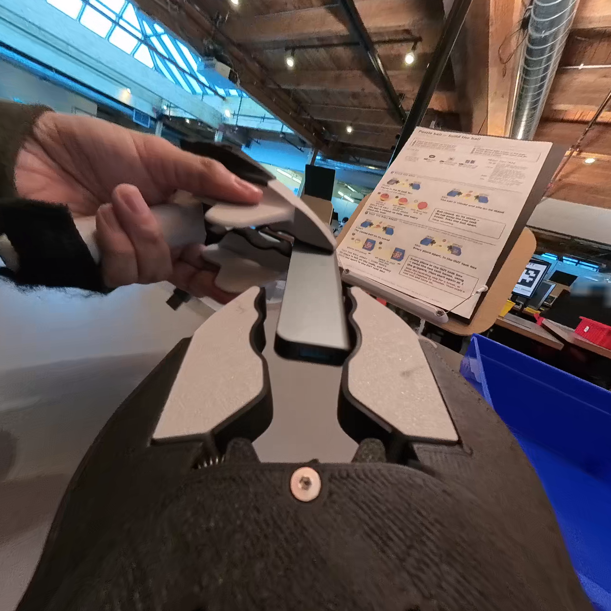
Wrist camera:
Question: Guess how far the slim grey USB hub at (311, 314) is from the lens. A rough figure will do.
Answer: 11 centimetres

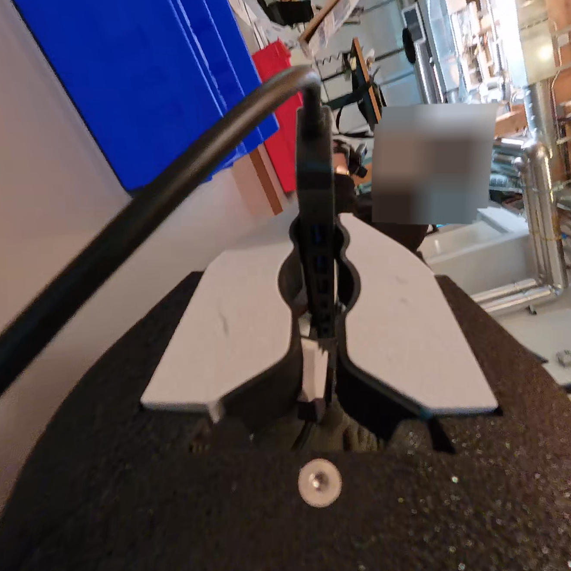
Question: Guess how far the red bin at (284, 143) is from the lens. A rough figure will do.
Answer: 69 centimetres

